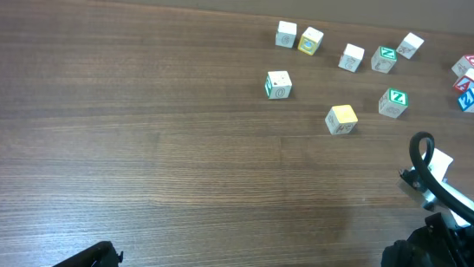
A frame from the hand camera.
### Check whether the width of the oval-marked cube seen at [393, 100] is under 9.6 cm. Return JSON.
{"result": true}

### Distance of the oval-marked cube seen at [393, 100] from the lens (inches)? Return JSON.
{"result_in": 16.7}

